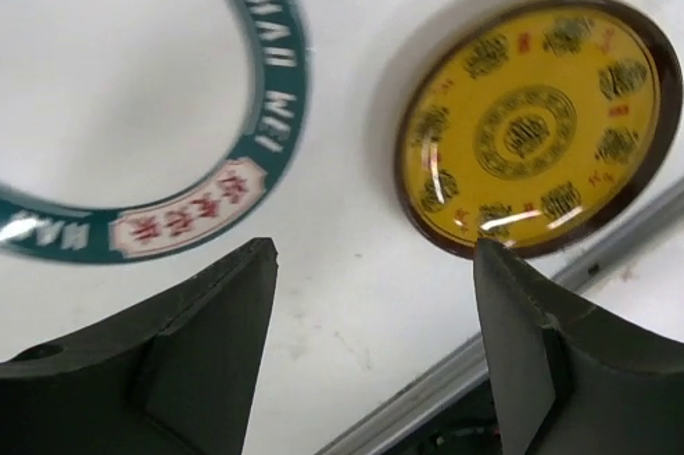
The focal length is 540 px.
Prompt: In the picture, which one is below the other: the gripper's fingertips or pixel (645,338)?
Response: pixel (645,338)

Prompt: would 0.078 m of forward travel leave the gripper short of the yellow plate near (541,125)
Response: yes

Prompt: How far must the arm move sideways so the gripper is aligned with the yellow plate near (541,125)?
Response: 8.3 cm right

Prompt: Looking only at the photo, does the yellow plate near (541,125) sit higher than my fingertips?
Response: yes

